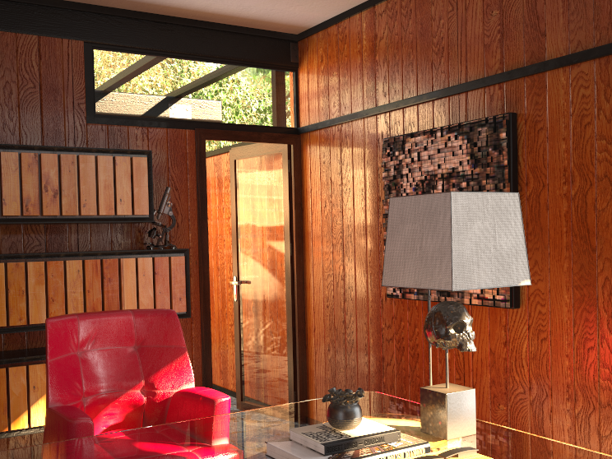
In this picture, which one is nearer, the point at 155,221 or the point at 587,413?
the point at 587,413

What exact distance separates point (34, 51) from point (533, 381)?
3.05 m

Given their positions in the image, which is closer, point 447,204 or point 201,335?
point 447,204

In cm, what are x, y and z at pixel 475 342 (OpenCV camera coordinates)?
(82, 55, 350)

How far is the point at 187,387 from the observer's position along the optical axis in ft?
9.93

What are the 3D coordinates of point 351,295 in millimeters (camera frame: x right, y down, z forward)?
(274, 398, 4371)

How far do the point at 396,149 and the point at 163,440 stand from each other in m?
2.18

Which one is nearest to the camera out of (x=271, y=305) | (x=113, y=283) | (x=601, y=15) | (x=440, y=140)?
(x=601, y=15)

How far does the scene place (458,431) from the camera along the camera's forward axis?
217 centimetres

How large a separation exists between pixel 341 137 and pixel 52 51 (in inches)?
67.1

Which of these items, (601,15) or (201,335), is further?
(201,335)

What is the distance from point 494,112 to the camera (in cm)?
338

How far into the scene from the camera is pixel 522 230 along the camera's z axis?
2.16 meters

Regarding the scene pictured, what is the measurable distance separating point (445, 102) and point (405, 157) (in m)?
0.35

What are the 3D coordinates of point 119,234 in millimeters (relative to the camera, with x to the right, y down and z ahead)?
(-1069, 31, 4190)

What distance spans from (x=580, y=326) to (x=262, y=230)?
101 inches

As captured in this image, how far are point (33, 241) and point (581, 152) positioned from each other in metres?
2.79

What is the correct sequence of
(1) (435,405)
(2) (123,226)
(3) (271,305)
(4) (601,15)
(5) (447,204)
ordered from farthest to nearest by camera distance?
(3) (271,305), (2) (123,226), (4) (601,15), (1) (435,405), (5) (447,204)

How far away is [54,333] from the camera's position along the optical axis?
112 inches

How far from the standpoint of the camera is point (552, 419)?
3.12 metres

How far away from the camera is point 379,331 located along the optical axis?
13.6 ft

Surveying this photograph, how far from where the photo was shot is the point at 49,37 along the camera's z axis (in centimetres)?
401

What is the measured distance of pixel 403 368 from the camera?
156 inches
